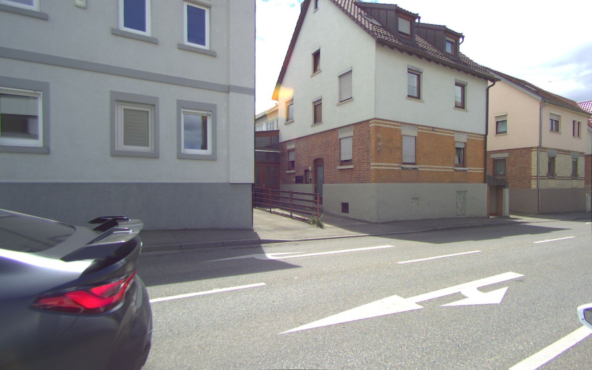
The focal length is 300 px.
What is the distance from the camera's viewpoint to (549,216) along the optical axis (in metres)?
18.2

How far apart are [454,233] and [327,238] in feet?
16.2

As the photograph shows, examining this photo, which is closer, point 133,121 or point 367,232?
point 367,232

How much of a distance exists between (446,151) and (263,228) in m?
10.8

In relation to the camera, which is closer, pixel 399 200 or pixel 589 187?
pixel 399 200

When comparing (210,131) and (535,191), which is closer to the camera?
(210,131)

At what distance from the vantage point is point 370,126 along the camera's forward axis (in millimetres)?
13124

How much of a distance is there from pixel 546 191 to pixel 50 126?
27753mm

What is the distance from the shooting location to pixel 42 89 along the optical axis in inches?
287

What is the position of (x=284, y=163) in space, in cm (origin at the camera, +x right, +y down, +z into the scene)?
(-88, -147, 1972)

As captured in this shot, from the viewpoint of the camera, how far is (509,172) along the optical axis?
72.5ft

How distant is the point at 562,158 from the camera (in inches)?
917

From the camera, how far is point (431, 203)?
15030mm

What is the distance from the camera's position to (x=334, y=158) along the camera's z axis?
1530 cm

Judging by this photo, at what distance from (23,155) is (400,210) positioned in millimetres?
13102

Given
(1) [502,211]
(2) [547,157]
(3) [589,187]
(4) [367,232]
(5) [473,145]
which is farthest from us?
(3) [589,187]

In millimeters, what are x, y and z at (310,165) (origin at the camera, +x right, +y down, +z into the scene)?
(706, -1209, 17176)

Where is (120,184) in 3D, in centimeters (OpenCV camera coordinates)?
(-474, -8, 810)

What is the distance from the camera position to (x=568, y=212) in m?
21.1

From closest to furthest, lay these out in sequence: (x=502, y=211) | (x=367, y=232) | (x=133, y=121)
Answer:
(x=367, y=232) < (x=133, y=121) < (x=502, y=211)

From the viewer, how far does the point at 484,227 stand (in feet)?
40.9

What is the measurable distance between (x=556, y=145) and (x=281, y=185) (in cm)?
2044

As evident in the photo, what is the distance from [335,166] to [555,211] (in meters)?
17.8
